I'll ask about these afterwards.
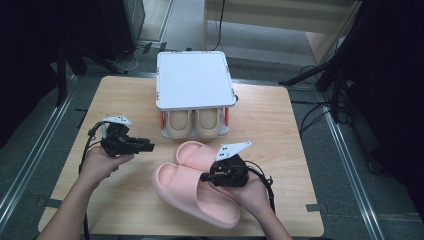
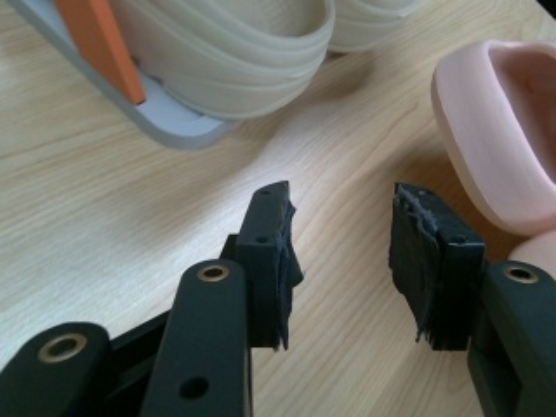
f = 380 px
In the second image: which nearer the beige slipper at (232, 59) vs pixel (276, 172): the beige slipper at (232, 59)
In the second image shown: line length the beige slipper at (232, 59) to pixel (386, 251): 13 centimeters
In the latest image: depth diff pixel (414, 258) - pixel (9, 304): -6 centimeters
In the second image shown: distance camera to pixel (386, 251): 21 centimeters
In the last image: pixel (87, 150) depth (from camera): 18 centimeters
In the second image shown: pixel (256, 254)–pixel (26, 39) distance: 19 centimeters
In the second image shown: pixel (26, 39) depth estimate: 19 centimeters
